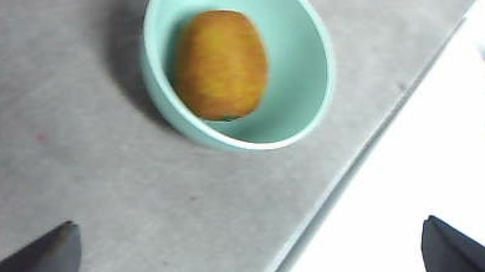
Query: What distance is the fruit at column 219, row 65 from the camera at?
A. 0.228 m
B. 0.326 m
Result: B
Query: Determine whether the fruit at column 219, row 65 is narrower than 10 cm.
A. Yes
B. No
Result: A
